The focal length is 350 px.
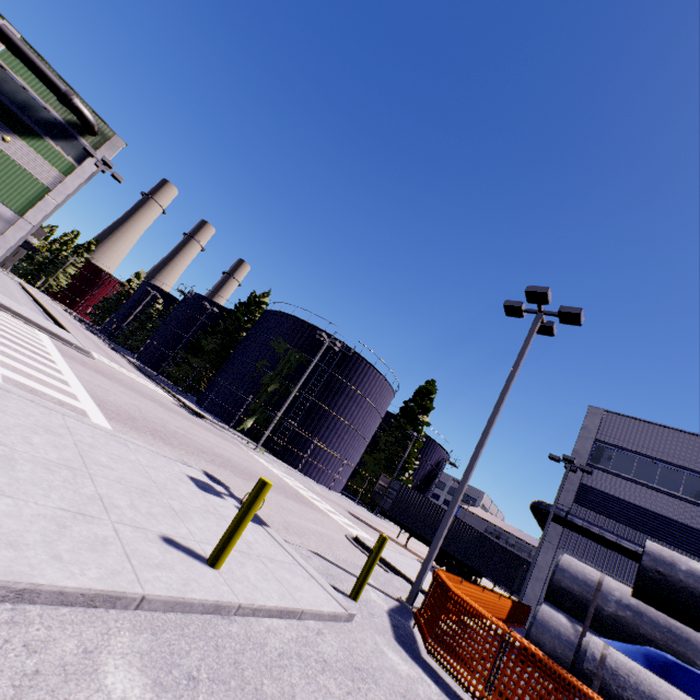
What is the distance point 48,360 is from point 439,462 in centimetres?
4713

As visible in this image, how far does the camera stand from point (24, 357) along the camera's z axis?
10.5 metres

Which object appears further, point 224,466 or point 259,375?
point 259,375

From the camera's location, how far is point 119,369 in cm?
2381

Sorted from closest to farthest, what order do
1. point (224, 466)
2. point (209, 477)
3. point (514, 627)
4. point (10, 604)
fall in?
point (10, 604) < point (209, 477) < point (224, 466) < point (514, 627)

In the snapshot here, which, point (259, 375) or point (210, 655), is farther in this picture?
point (259, 375)

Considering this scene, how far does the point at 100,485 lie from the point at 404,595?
902cm

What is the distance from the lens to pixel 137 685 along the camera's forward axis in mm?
2479

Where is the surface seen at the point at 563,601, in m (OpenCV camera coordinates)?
(7.07, 8.30, 11.57)

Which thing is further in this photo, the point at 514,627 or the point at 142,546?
the point at 514,627

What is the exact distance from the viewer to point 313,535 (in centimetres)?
1109

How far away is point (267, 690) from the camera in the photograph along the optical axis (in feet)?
10.5

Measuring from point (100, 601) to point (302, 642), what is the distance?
8.45ft

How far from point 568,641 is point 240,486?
35.6 feet

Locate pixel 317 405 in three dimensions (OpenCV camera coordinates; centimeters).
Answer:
(-299, 512, 3244)

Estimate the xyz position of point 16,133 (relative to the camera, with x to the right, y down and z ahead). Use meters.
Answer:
(-24.09, -15.62, 25.31)

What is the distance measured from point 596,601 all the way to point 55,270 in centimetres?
10412

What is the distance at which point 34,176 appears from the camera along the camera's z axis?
86.6 ft

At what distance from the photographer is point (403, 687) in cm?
482

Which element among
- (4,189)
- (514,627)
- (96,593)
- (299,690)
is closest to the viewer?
(96,593)

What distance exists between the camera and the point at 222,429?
25875 millimetres

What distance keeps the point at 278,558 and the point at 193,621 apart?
2.93 metres

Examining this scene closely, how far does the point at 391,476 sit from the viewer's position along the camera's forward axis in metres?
39.6
